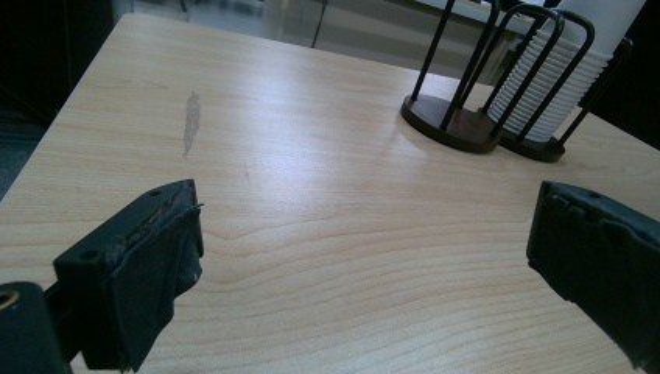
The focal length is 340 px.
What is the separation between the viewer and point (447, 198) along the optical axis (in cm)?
24.4

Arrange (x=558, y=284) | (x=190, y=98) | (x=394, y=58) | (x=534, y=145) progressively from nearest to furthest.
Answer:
1. (x=558, y=284)
2. (x=190, y=98)
3. (x=534, y=145)
4. (x=394, y=58)

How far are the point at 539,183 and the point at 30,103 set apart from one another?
1351 millimetres

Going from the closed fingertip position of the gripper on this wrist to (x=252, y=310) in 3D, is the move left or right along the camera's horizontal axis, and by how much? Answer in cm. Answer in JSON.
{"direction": "left", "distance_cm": 4.0}

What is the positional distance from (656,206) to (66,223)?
499 millimetres

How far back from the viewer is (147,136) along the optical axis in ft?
0.66

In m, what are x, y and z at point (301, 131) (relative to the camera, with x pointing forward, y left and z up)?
(0.263, 0.021, 0.042)

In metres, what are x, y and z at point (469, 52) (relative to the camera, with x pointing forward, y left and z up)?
(1.729, -0.727, 0.689)

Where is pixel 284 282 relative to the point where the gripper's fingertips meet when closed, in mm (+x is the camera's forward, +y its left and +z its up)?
(34, 30, -35)

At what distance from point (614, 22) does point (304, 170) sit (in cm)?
32.3

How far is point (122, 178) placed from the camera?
6.65 inches

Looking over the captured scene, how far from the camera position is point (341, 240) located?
0.18 m

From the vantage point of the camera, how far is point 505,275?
19.3 centimetres

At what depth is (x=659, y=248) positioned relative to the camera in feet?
0.20

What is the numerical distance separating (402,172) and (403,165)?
0.01 meters

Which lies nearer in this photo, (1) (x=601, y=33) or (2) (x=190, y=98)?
(2) (x=190, y=98)

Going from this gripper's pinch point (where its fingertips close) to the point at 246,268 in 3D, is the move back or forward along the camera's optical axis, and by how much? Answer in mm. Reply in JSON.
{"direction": "forward", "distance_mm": 35}

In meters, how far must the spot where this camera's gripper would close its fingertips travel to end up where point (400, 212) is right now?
0.11

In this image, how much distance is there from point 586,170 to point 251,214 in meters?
0.39

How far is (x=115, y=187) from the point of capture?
163 mm

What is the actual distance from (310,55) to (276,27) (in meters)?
1.19

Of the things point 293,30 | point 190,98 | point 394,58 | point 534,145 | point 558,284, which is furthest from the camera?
point 394,58

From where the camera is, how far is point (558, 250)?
3.19 inches

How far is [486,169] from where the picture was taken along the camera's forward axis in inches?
12.05

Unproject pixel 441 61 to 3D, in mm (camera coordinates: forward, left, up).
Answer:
(1727, -580, 639)

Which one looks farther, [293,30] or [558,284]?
[293,30]
